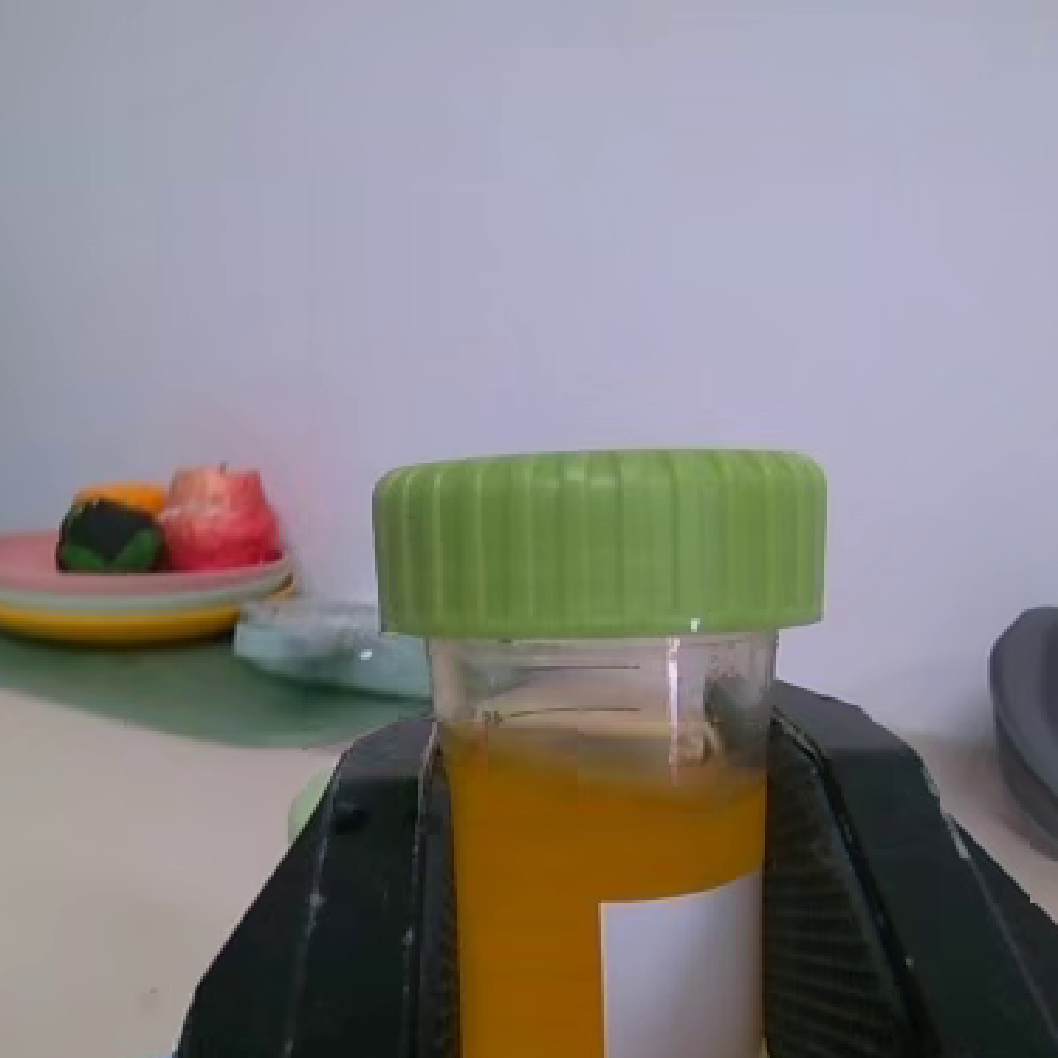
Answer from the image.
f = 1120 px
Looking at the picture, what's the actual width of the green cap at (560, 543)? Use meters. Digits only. 0.012
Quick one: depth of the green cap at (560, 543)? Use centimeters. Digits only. 7.2
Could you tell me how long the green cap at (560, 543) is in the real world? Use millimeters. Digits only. 31
